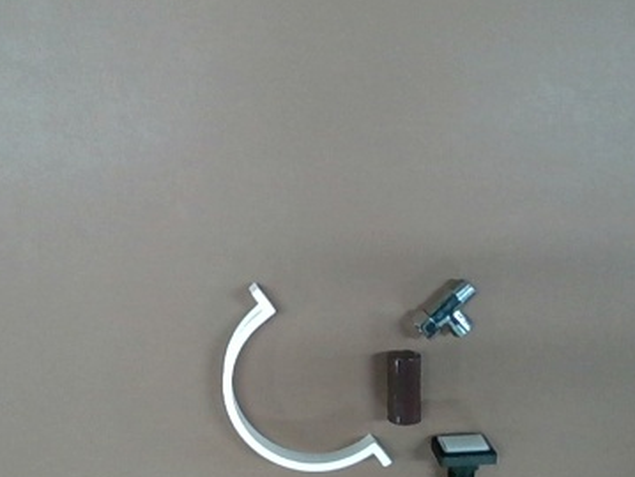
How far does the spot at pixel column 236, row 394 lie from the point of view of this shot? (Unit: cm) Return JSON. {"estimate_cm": 60.2}
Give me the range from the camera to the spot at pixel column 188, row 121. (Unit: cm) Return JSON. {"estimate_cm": 57.6}
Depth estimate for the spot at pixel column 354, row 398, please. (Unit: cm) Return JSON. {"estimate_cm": 61.5}
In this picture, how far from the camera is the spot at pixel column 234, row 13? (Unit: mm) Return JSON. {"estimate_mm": 574}
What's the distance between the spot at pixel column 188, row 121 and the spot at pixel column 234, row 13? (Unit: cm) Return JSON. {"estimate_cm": 9.6}
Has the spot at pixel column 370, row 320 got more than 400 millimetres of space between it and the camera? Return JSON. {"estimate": true}
